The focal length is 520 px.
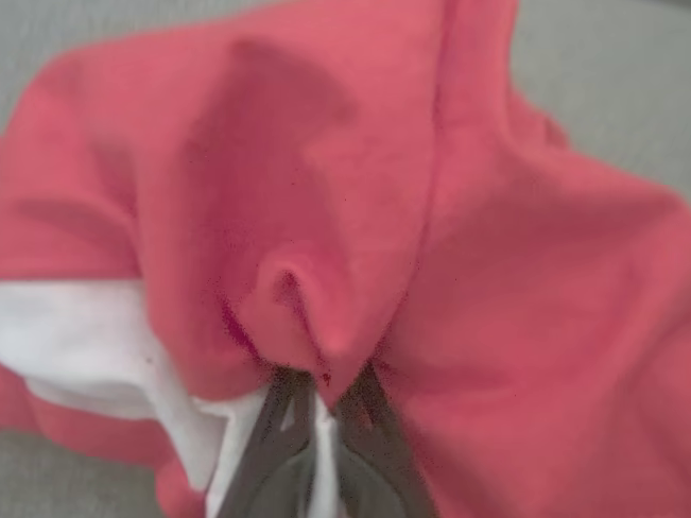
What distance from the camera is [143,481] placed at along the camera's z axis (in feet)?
0.394

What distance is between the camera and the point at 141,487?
0.391ft

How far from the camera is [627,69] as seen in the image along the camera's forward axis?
227mm

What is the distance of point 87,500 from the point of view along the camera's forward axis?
0.116 m

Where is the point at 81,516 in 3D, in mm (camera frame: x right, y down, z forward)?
(-63, 61, 115)

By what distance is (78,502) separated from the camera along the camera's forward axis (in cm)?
11.6

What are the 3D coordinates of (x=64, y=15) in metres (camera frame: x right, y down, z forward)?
(-0.104, -0.090, 0.195)

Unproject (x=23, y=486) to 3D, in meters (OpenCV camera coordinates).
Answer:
(-0.078, 0.055, 0.116)

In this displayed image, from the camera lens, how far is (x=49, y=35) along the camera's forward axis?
0.617ft

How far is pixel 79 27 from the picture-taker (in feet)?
0.627

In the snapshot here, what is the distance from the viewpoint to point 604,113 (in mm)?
208

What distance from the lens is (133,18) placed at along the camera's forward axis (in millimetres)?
196
